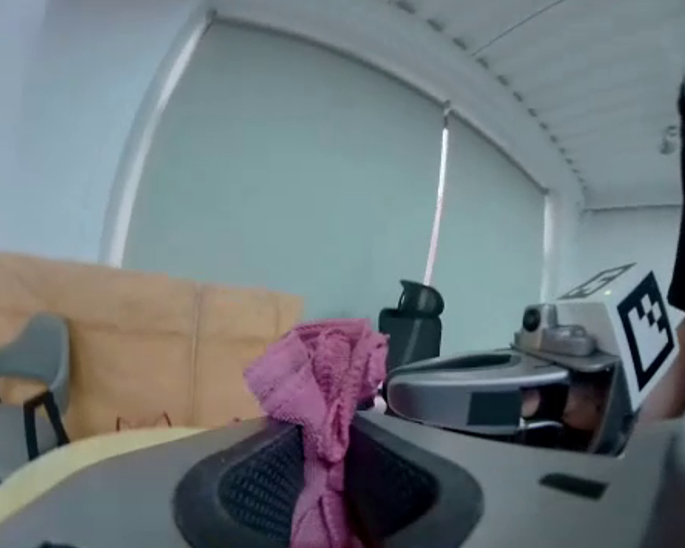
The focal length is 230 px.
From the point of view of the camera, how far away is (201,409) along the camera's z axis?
0.74 metres

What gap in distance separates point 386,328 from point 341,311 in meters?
0.37

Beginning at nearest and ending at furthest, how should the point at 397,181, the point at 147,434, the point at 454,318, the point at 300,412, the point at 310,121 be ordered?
1. the point at 300,412
2. the point at 147,434
3. the point at 310,121
4. the point at 397,181
5. the point at 454,318

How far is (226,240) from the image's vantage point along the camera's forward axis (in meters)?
1.04

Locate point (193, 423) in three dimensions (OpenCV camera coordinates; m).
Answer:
(-0.601, 0.612, 0.721)

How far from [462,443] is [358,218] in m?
1.33

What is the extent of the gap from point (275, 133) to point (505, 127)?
6.379 feet

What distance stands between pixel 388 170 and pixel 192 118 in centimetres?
115.6

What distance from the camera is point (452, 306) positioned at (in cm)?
164.2

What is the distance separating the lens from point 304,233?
120.6cm

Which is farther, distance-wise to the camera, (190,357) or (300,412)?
(190,357)

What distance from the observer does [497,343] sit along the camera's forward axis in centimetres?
186.6

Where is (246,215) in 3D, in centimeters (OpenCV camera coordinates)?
(-47.1, -29.8, 107.8)

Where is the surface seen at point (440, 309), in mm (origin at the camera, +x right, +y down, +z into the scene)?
(525, 183, 1198)

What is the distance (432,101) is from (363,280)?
1.52 m

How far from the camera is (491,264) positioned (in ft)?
5.95

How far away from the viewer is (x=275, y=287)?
1142 millimetres

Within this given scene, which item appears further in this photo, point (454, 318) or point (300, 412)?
point (454, 318)

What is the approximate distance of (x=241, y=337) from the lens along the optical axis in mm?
835

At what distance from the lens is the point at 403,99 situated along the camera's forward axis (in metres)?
1.46

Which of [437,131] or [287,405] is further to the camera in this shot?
[437,131]

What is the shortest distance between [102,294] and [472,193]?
2338 millimetres

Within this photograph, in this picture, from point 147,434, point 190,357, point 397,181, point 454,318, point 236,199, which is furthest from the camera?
point 454,318
